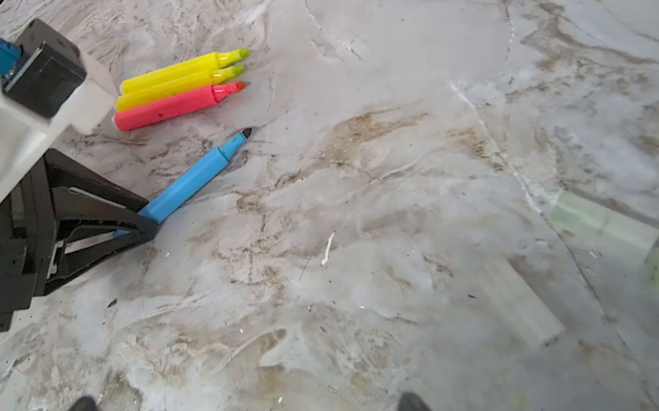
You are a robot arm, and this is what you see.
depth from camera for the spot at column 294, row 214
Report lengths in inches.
Somewhere near 10.7 in.
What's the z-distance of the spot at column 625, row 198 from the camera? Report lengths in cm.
It's 22.8 cm away.
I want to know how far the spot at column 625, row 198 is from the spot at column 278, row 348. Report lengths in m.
Estimated: 0.175 m.
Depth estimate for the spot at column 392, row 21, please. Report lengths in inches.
It's about 12.2 in away.
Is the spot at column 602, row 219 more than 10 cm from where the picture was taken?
Yep
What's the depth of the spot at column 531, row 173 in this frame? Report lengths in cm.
The spot at column 531, row 173 sits about 24.4 cm away.
